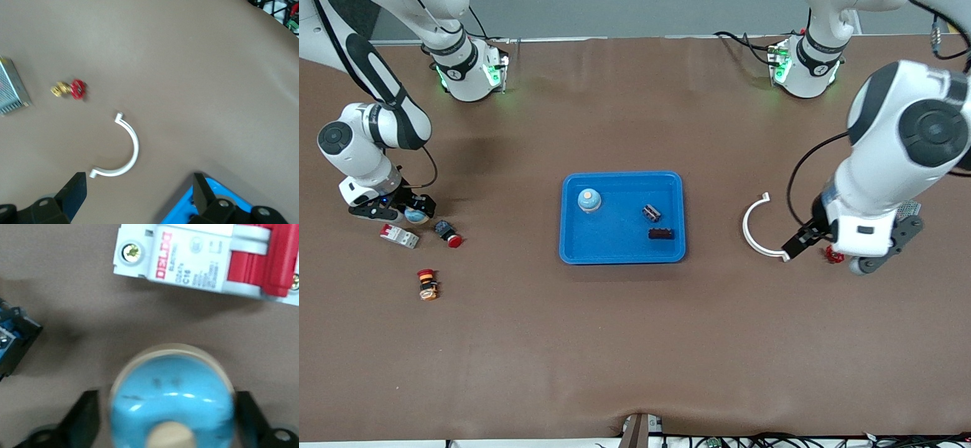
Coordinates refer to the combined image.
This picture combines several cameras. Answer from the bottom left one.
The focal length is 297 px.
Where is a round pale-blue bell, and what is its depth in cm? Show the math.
Location: (171, 409)
Edge pixels: (109, 409), (234, 409)
Size in the image = 234 - 109 = 125 px
Actual size ≈ 5.5 cm
Depth = focal length * actual size / size in the image = 297 * 5.5 / 125 = 13.1 cm
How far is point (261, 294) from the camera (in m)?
0.09
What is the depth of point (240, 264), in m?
0.09
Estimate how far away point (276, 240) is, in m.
0.09
